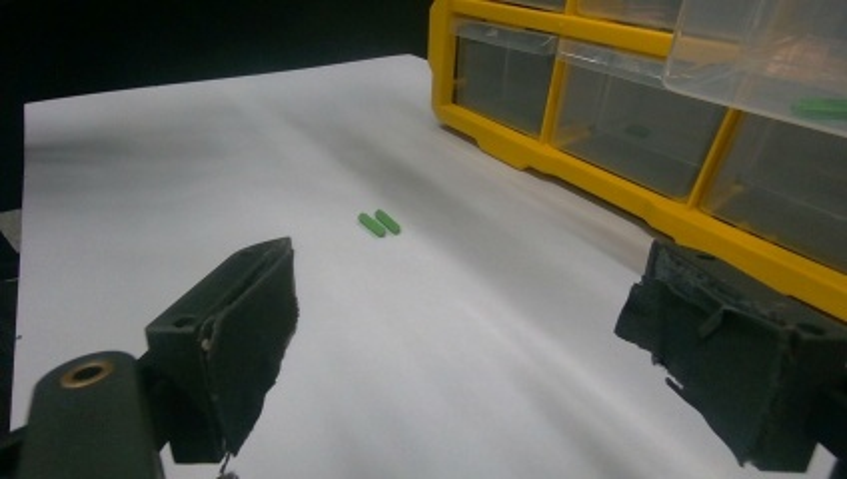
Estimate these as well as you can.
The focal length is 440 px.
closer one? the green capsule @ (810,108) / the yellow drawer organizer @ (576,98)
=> The green capsule
